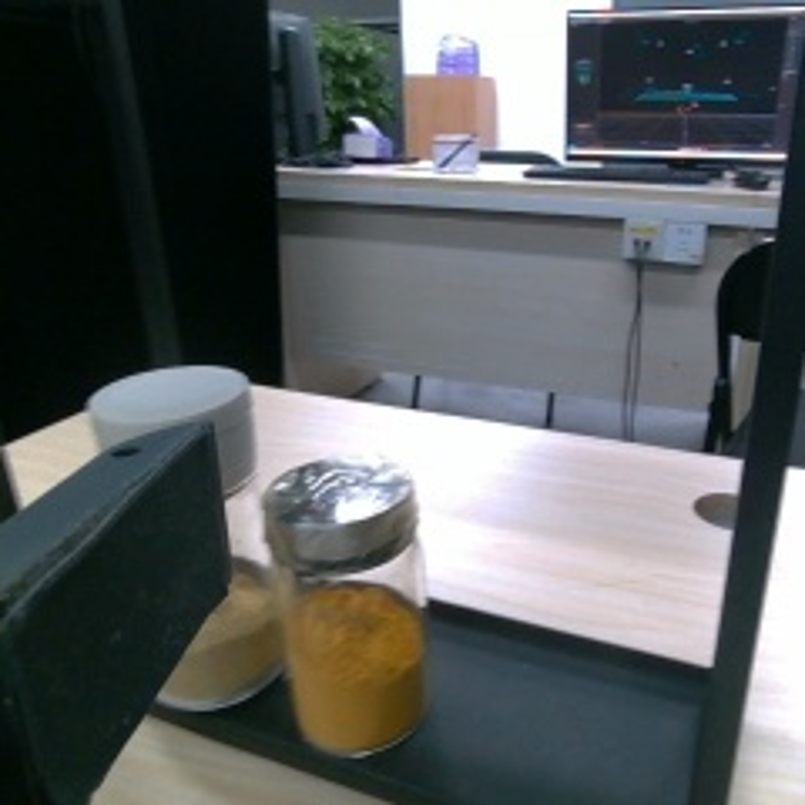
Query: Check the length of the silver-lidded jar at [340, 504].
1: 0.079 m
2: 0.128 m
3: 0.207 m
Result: 2
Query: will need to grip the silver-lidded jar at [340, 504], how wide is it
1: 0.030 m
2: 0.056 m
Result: 2
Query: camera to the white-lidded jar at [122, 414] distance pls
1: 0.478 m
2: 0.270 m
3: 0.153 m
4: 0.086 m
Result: 2
